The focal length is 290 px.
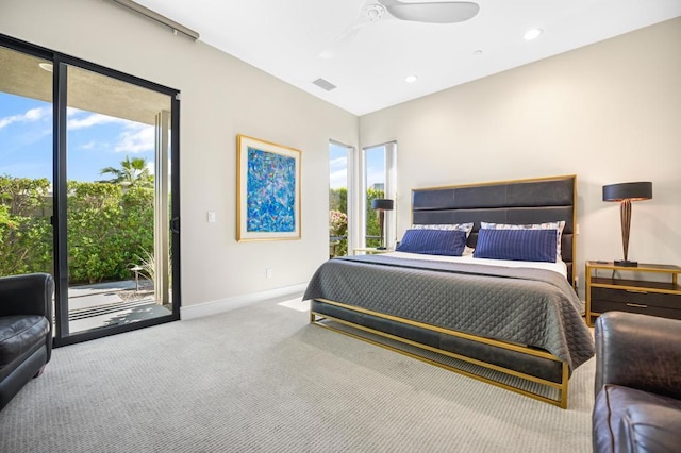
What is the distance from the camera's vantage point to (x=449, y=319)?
208 cm

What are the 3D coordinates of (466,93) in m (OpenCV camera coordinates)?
(1.80, -1.91, 4.15)

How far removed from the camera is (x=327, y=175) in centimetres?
482

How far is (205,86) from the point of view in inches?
130

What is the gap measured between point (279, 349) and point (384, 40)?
10.8 feet

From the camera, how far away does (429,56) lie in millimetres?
3482

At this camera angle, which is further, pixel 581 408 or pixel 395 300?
pixel 395 300

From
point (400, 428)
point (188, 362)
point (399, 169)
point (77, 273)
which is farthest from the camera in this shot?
point (399, 169)

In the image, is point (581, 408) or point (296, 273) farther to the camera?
point (296, 273)

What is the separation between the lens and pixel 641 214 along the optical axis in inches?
119

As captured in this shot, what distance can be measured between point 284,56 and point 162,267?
2.99 meters

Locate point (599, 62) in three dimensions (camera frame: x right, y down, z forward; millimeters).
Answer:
(2865, -1818, 3215)

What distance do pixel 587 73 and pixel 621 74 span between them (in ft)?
0.97

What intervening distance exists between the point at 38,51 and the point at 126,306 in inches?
103

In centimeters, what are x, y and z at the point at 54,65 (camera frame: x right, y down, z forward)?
(-234, -132, 238)

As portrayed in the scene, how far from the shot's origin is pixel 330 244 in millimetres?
5133

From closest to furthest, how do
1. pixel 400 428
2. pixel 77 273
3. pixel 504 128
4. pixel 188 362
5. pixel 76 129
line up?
pixel 400 428 < pixel 188 362 < pixel 76 129 < pixel 77 273 < pixel 504 128

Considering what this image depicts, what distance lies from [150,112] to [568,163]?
5.09m

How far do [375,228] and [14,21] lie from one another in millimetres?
4676

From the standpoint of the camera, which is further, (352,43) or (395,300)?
(352,43)

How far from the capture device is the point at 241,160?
3600mm

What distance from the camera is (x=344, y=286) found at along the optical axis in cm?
273

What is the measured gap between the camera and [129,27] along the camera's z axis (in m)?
2.72
